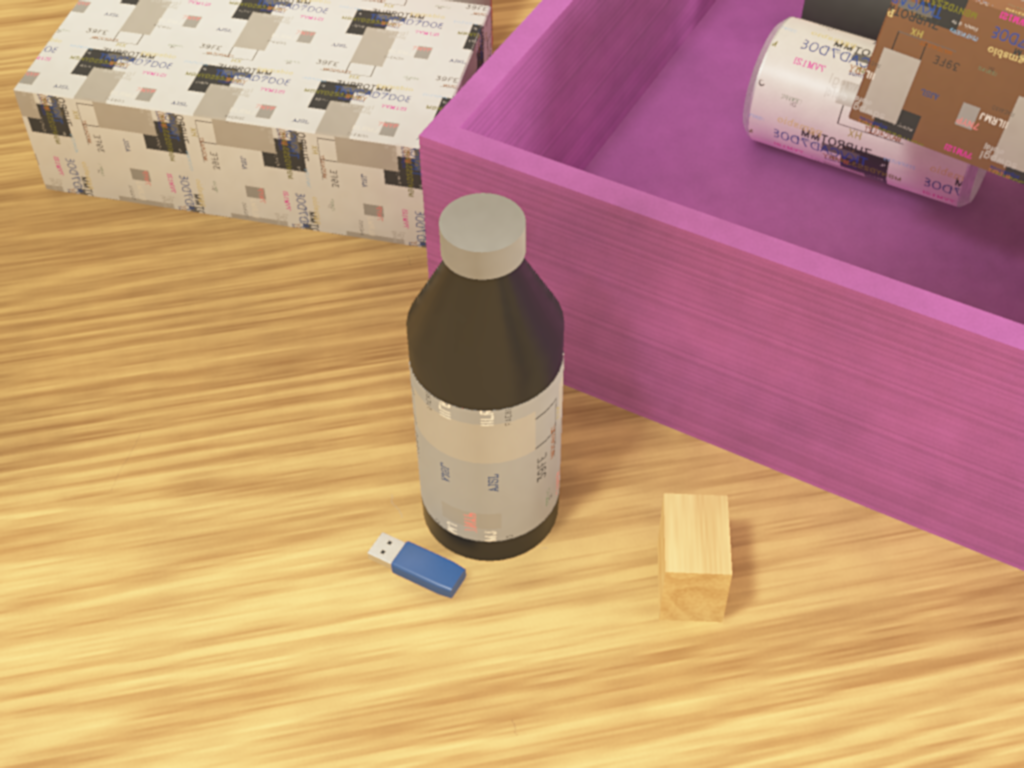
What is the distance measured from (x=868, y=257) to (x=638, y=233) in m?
0.19

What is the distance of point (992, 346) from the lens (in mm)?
519

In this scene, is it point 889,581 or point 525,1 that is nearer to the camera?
point 889,581

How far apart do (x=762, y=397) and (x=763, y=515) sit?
0.173 ft

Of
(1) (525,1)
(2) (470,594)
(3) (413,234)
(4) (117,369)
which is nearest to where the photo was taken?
(2) (470,594)

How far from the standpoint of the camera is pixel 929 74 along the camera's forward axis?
57.9 centimetres

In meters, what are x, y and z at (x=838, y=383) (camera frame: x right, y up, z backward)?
(0.131, 0.000, -0.572)

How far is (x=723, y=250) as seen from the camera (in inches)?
21.78

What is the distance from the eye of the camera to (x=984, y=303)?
2.267 ft

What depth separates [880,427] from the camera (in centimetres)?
57.7

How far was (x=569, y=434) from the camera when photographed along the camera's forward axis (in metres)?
0.64

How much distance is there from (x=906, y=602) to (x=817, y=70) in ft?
0.92

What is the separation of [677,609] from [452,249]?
183 millimetres

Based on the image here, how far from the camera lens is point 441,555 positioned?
0.60m

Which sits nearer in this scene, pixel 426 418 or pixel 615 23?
pixel 426 418

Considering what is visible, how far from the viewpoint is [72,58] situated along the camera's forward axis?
0.72m

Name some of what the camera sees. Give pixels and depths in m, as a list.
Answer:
- box (253, 106): 0.693 m
- plug (418, 565): 0.588 m

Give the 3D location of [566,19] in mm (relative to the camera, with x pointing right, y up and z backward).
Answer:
(25, 169, -659)
